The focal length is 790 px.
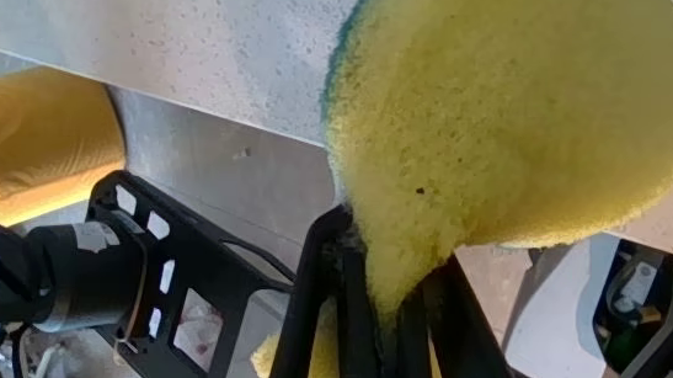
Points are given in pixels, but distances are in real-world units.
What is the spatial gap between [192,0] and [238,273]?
20.4 centimetres

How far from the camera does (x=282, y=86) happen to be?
45.9 cm

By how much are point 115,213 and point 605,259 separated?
685 mm

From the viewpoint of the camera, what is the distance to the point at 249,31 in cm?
46.7

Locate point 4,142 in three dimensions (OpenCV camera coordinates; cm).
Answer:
(-92.3, -12.7, 217.9)

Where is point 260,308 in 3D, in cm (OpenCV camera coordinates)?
(-5.6, 8.7, 57.0)

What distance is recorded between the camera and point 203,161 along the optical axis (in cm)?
218.7

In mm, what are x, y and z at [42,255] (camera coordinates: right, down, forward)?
(-225, 51, 595)

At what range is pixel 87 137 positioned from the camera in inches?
92.96

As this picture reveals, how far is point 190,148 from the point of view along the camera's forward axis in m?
2.225

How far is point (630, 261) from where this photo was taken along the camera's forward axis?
106.8cm

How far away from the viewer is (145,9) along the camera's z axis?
53.8 cm

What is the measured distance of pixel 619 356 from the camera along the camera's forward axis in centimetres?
109.2

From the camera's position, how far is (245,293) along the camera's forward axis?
1.925 ft
